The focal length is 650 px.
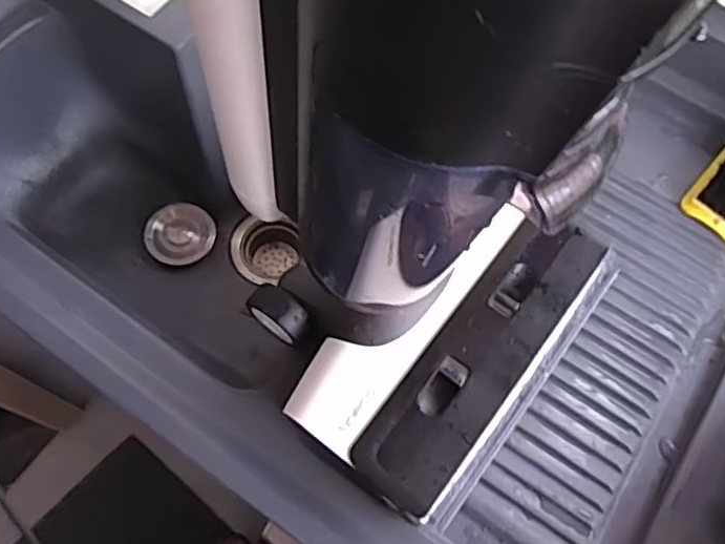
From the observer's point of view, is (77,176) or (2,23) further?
(77,176)

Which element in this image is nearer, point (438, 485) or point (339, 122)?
point (339, 122)

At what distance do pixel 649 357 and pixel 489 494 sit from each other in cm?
19.1

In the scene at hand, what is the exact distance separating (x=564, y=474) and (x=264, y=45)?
411mm

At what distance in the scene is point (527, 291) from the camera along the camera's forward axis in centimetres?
49.9

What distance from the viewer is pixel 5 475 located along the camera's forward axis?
4.335ft

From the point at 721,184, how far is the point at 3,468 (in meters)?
1.36

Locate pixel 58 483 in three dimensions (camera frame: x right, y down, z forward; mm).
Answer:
(-624, 434, 1326)

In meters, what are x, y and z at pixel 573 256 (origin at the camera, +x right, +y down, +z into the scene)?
(0.165, -0.012, 0.509)

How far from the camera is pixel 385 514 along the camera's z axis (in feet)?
1.60

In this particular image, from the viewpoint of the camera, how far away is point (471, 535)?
1.648 ft

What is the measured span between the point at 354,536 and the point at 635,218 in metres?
0.39

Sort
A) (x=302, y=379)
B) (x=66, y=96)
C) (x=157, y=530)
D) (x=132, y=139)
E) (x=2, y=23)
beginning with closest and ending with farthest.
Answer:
(x=302, y=379), (x=2, y=23), (x=66, y=96), (x=132, y=139), (x=157, y=530)

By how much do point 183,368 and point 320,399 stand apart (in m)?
0.13

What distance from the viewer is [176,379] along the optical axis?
1.718 feet

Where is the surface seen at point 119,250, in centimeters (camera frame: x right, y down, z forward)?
(-32.9, -2.9, 87.5)

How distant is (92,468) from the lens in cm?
133.7

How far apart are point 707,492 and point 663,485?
3.7 centimetres

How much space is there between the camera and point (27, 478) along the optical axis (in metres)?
1.33

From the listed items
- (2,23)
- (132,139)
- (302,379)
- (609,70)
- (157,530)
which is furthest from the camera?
(157,530)

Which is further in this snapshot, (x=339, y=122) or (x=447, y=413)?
(x=447, y=413)

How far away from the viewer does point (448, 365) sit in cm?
47.6

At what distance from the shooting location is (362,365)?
48.2 cm
